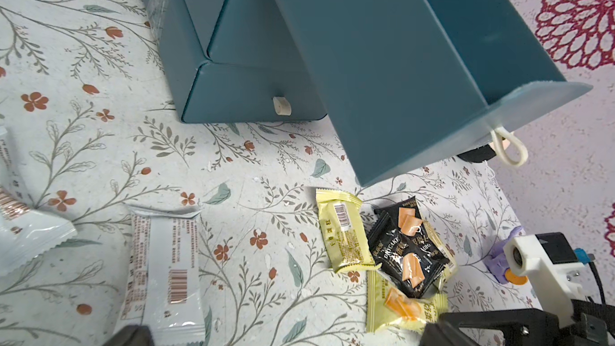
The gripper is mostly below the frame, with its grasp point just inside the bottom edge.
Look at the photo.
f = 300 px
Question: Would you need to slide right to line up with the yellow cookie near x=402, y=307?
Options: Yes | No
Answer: Yes

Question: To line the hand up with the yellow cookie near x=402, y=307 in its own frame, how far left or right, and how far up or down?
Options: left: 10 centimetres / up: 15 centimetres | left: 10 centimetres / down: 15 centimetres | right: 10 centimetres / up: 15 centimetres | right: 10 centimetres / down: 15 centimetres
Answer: right: 10 centimetres / down: 15 centimetres

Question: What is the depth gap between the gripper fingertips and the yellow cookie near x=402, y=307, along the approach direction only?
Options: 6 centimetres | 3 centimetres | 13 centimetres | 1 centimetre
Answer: 13 centimetres

